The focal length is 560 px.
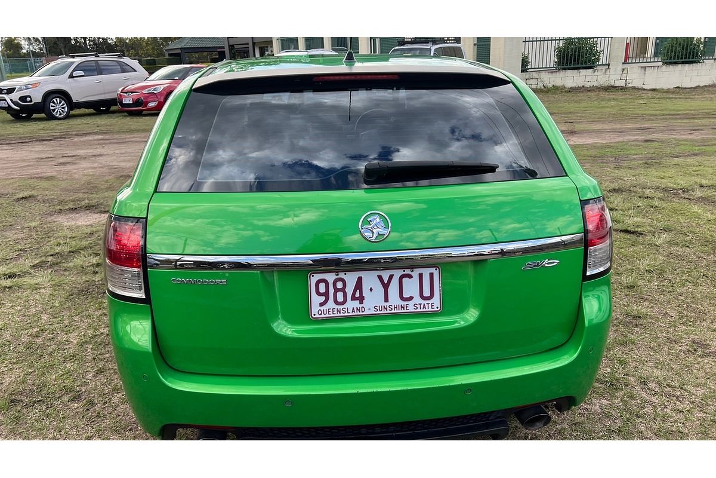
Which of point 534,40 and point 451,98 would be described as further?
point 534,40

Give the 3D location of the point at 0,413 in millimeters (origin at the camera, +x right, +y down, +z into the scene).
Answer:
(-1791, 872, 2795)

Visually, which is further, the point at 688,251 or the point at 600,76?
the point at 600,76

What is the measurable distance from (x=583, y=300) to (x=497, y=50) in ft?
67.0

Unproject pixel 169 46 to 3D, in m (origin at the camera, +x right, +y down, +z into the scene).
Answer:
(-20.04, -20.42, 59.16)

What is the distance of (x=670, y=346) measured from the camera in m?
3.30

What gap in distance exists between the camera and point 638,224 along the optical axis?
5.33 metres

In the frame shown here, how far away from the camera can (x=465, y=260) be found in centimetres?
189

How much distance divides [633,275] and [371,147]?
9.99 ft

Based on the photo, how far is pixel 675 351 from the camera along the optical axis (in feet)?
10.7

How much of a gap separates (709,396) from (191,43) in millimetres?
57318

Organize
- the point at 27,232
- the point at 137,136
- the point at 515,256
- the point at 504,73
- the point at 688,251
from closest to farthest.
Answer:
the point at 515,256, the point at 504,73, the point at 688,251, the point at 27,232, the point at 137,136

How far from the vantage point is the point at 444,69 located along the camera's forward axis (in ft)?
7.40

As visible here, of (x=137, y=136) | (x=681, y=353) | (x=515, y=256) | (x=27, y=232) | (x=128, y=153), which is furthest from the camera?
(x=137, y=136)

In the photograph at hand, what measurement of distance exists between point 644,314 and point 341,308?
266cm

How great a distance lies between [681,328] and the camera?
3.50m

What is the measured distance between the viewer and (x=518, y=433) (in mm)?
2633

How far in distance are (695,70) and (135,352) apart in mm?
24063

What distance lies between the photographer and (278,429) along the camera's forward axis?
1.97 meters

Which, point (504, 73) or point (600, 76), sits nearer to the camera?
point (504, 73)

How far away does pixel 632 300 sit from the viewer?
12.8 feet

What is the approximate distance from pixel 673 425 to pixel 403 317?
1.64m

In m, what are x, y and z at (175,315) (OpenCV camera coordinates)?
(-0.62, 0.26, 1.90)
